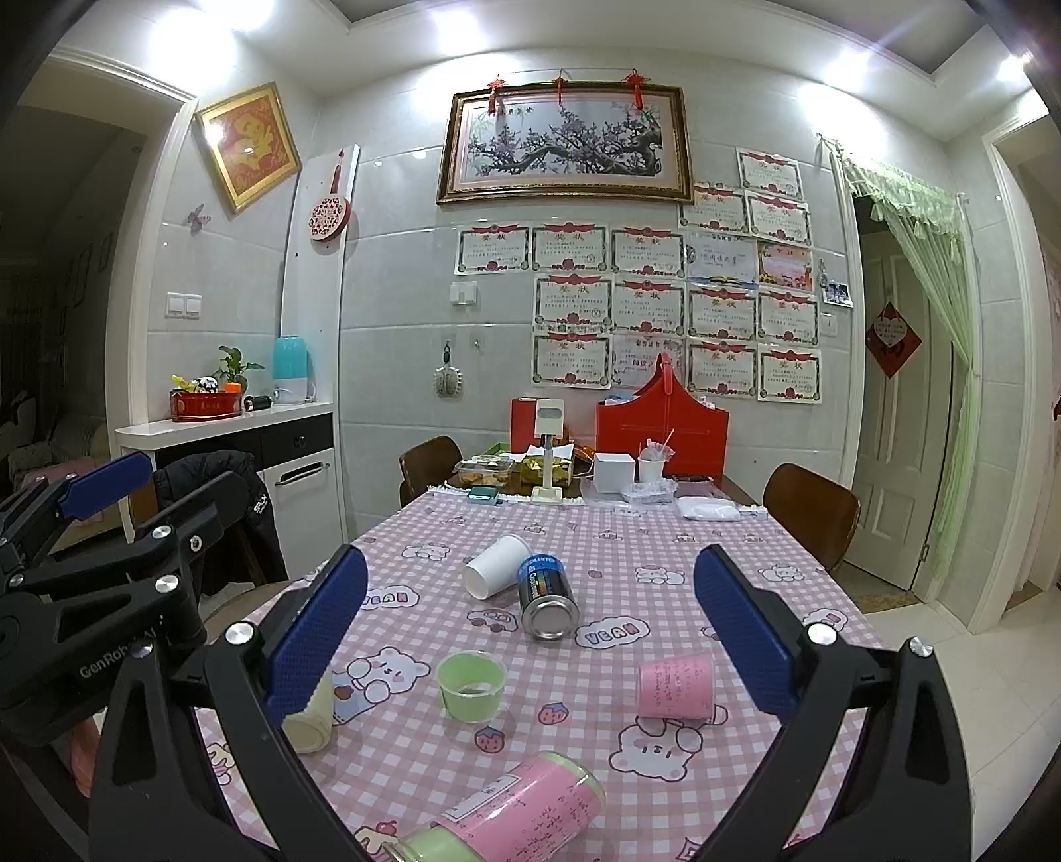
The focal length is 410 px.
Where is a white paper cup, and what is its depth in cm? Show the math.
Pixel: (491, 573)
Endpoints: (467, 591), (526, 545)
Size in the image = √((526 - 467)² + (591 - 545)²) = 75 px
Actual size ≈ 10.2 cm
Depth = focal length · actual size / size in the image = 410 · 10.2 / 75 = 55.8 cm
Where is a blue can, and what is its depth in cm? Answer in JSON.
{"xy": [550, 612], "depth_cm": 42.0}
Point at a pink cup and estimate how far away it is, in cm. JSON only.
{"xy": [672, 686], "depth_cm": 28.6}
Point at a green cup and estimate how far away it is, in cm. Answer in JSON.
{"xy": [469, 677], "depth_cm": 34.3}
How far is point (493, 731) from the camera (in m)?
0.290
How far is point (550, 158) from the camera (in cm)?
128.6
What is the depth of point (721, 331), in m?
1.287
